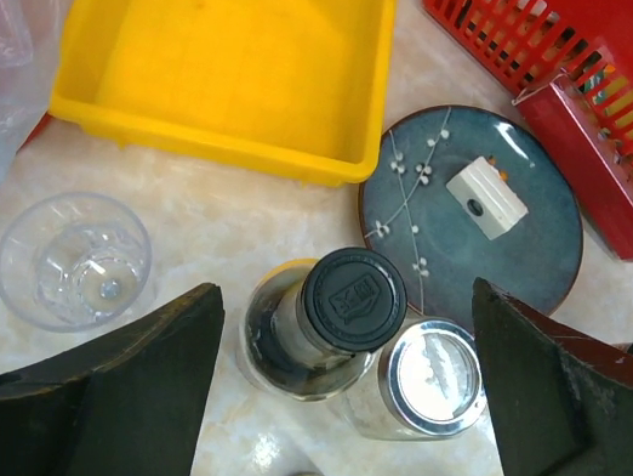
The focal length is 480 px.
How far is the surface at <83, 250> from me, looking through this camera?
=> 36.8 centimeters
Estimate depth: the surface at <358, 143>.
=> 38.6 centimeters
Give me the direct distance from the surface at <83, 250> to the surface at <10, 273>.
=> 5.0 centimeters
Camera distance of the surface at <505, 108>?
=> 47.7 centimeters
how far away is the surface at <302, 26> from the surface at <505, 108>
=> 22.2 centimeters
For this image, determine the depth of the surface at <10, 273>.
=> 35.4 centimeters
